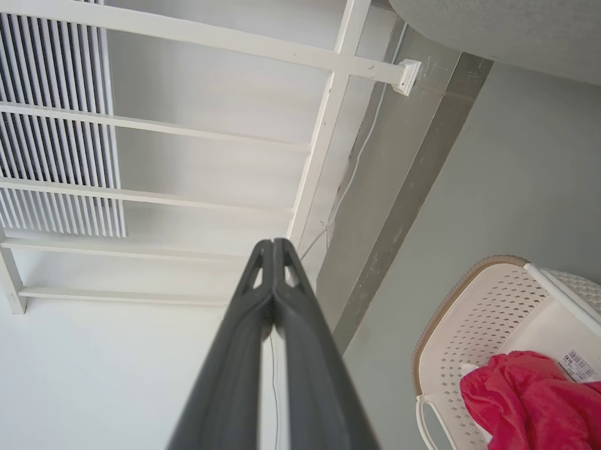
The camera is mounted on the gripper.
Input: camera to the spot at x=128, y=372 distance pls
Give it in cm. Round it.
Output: 95 centimetres
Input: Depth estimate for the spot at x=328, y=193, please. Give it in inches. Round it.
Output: 45 inches
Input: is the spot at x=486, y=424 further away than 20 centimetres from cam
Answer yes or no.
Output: yes
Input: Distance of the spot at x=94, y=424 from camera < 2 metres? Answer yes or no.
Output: yes
